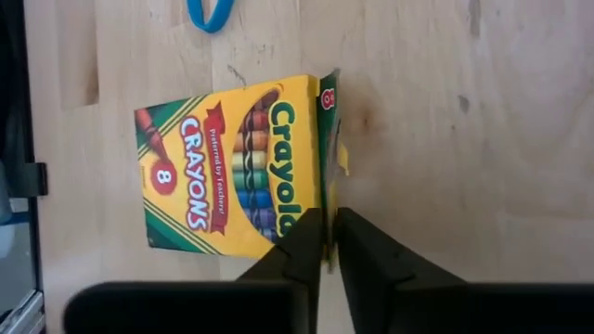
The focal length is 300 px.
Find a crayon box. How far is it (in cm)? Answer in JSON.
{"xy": [232, 143], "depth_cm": 12.0}
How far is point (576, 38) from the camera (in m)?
0.080
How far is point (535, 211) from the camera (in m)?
0.086
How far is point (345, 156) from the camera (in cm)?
11.2
